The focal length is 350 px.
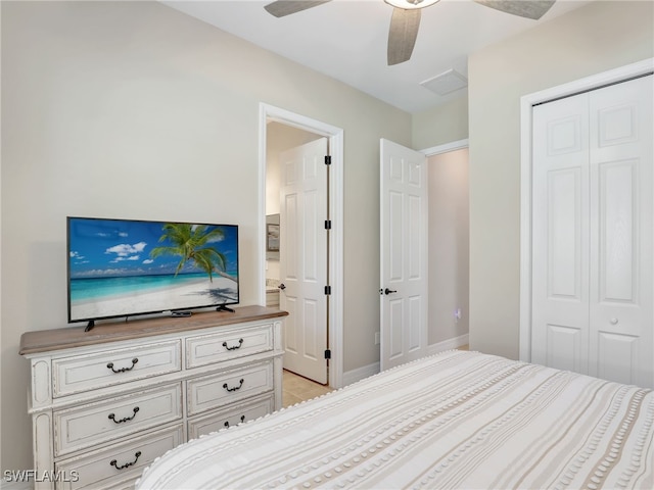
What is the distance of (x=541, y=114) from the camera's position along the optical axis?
2.50 m

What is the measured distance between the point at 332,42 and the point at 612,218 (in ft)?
7.40

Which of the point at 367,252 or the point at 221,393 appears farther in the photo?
the point at 367,252

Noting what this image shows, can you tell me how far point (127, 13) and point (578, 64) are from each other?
2.87 meters

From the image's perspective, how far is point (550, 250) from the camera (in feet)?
8.02

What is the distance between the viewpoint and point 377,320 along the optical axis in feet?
12.0

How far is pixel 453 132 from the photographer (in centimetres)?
366

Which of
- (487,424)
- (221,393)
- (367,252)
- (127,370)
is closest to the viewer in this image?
(487,424)

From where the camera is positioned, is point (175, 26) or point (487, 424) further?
point (175, 26)

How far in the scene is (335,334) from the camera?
10.8 feet

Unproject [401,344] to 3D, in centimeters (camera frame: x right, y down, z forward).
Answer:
(74, 99, 352)

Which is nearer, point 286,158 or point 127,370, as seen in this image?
point 127,370

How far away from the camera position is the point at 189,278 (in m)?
2.14

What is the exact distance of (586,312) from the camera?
90.6 inches

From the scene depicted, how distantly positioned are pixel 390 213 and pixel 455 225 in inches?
62.0

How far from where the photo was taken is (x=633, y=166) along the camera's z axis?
2117 millimetres

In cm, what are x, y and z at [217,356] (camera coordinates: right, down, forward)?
(-62, 64, 201)

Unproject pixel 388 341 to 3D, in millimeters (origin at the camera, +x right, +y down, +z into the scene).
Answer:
(583, 910, 3340)

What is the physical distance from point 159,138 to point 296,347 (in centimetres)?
236

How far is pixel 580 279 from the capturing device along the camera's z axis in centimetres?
232

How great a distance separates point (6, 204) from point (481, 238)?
3001mm

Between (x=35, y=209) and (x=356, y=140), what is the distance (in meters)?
2.55

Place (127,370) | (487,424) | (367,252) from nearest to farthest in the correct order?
(487,424) < (127,370) < (367,252)
